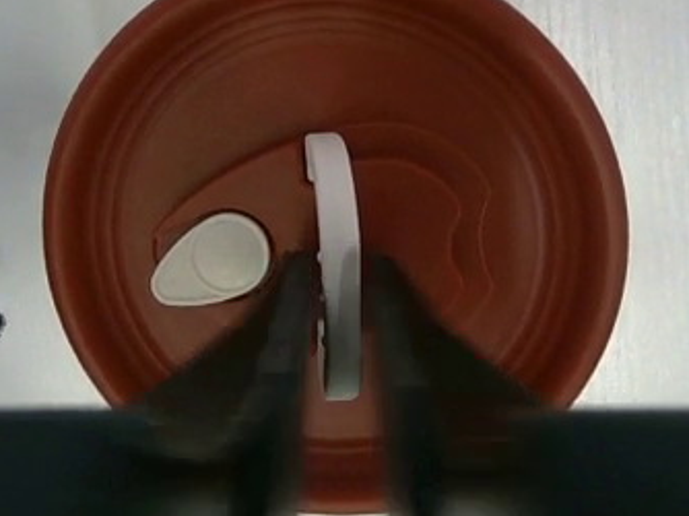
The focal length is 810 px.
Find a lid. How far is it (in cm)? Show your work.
Location: (487, 176)
Edge pixels: (48, 175), (619, 175)
Span in pixels = 619 - 48 = 571 px
Actual span ~ 10.8 cm
Depth = focal length * actual span / span in pixels = 810 * 10.8 / 571 = 15.3 cm
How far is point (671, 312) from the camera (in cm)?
21.6
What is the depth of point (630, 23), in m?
0.20
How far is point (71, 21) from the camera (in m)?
0.21
